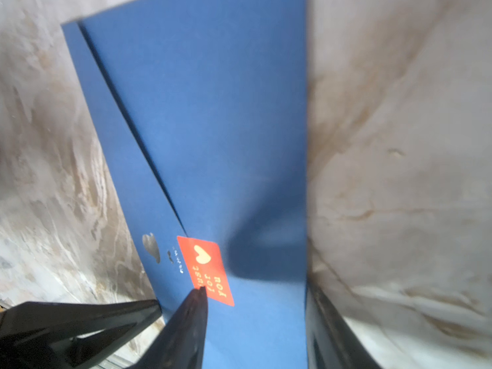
The planar move that aligns the end effector with the navy envelope is 0.9 inches to the left and 3.4 inches up.
The estimated depth of the navy envelope from the camera is 3.0 inches.
